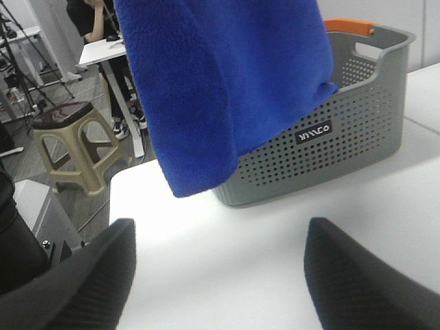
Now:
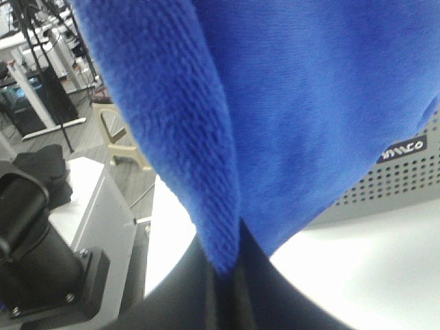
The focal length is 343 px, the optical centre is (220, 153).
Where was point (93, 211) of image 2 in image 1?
[40, 231]
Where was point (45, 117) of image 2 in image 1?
out of view
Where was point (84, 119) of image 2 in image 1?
[22, 148]
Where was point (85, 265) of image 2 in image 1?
[49, 254]
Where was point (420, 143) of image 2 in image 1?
[326, 126]
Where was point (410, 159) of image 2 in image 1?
[321, 140]
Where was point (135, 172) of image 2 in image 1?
[80, 198]
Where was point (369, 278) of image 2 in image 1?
[297, 234]
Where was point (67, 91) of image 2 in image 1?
[2, 121]
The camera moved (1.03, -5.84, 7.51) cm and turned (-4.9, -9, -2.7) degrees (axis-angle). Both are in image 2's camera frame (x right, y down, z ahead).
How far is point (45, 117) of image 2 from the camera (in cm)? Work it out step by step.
Same point in image 1: out of view, so can't triangulate
Estimated depth ≈ 269.0 cm
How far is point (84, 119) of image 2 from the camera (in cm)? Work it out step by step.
Same point in image 1: (22, 148)
Lens distortion: small
Corrected for the turn = (22, 148) rotated by (4.9, 9, 2.7) degrees = (89, 112)
Disparity in y = 112 − 119 = -7 px, too small to triangulate
Estimated depth ≈ 262.1 cm
